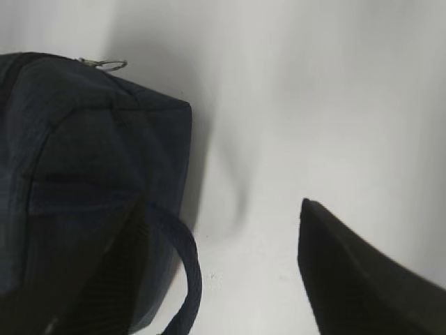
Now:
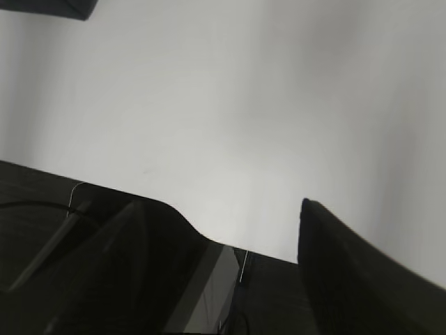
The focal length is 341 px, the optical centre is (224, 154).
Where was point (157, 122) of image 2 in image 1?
out of view
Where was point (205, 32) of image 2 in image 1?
out of view
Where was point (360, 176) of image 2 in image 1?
out of view
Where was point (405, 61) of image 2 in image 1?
out of view
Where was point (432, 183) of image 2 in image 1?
out of view
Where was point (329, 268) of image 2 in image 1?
on the gripper
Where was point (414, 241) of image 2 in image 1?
out of view
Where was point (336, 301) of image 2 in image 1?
on the gripper
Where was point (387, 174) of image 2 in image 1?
out of view
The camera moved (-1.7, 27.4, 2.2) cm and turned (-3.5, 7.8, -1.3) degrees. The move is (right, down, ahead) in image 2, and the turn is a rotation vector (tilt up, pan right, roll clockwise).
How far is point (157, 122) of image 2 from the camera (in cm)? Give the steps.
Same point in image 1: out of view, so can't triangulate
Estimated depth ≈ 33.5 cm
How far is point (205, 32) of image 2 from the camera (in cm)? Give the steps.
Same point in image 1: out of view, so can't triangulate
Estimated depth ≈ 32.3 cm
